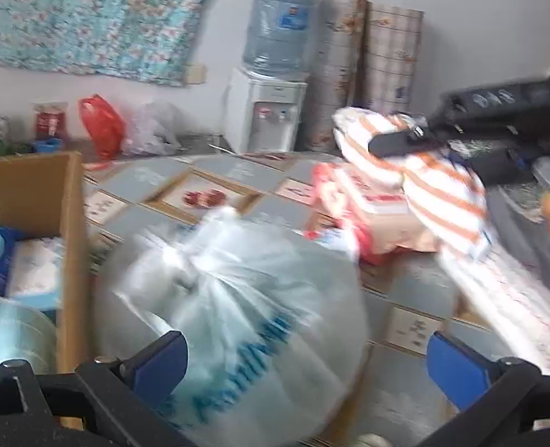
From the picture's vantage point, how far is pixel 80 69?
5.019ft

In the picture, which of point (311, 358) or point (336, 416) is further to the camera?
point (336, 416)

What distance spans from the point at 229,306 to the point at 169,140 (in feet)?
5.106

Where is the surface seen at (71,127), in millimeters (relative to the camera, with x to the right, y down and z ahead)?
(-890, -418, 1648)

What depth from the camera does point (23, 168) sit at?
1.240 feet

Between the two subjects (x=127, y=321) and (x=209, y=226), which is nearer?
(x=127, y=321)

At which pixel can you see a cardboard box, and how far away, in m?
[70,237], 0.274 m

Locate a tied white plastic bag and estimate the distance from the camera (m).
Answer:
(237, 305), 0.269 m

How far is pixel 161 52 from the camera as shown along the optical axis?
5.320ft

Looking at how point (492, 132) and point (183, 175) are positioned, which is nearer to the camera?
point (492, 132)

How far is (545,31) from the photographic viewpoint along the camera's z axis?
2149 millimetres

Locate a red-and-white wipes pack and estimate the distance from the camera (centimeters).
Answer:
(375, 204), 51.2 centimeters

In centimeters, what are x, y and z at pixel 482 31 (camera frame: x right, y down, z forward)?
(115.6, -111.5, 200.6)

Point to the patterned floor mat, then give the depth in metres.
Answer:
[202, 187], 0.588 metres

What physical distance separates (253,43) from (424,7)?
94.8cm

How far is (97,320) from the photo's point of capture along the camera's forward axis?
25.8 centimetres

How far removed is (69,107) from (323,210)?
4.825 ft

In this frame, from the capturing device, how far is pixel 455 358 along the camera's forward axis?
109mm

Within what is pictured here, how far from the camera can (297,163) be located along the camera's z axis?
0.696m

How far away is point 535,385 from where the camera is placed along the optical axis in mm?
76

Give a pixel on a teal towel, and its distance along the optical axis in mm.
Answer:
(0, 344), 254 mm

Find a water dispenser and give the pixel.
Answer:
(270, 103)

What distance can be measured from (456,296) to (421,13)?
168.4cm
